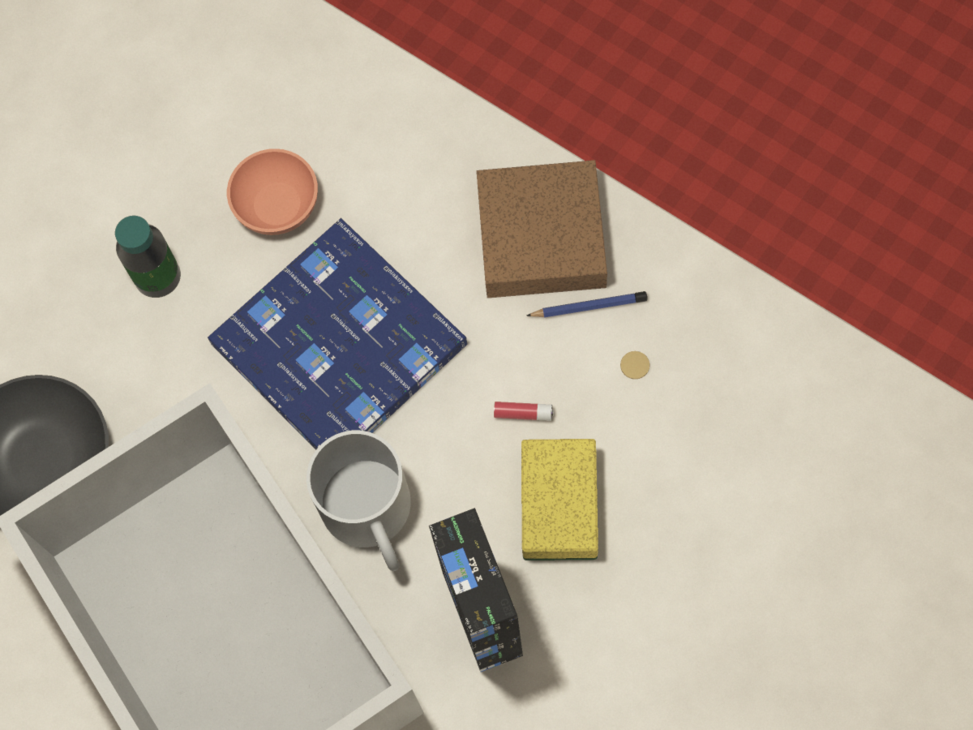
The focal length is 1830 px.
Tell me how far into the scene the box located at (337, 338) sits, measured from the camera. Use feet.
~5.2 ft.

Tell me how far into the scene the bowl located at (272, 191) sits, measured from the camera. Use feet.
~5.5 ft.

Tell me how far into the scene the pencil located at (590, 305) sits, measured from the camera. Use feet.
~5.3 ft.

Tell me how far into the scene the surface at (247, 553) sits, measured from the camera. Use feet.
~5.1 ft.

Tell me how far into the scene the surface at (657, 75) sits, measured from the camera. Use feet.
~8.1 ft.

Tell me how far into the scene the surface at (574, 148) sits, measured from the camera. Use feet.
~8.0 ft.

